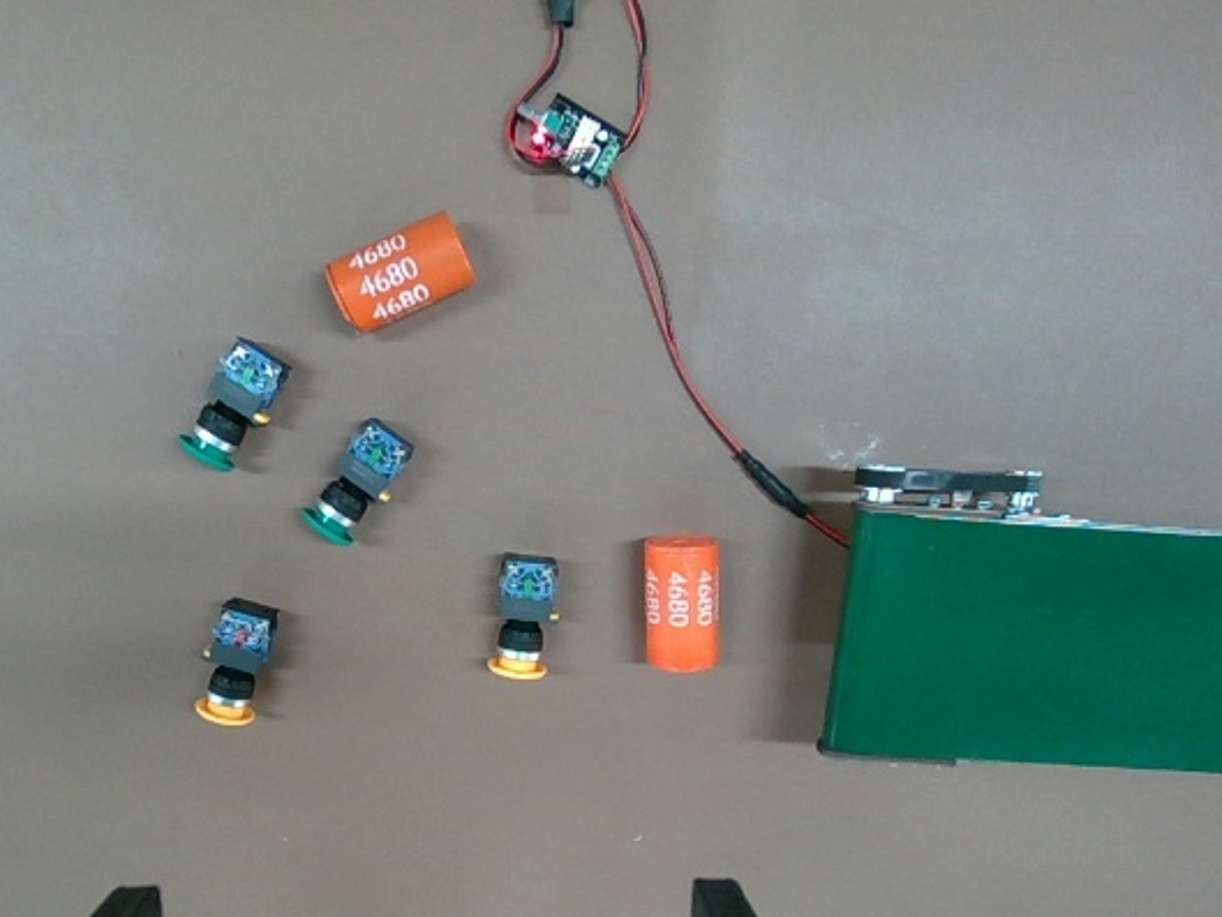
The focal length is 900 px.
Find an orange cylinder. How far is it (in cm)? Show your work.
Pixel: (414, 266)
Edges: (339, 302), (460, 245)
Size in the image = sqrt((460 - 339)**2 + (302 - 245)**2) = 134 px
Physical size ~ 7.7 cm
Depth = focal length * physical size / size in the image = 900 * 7.7 / 134 = 51.7 cm
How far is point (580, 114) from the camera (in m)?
0.528
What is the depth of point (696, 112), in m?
0.533
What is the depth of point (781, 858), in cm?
63.7
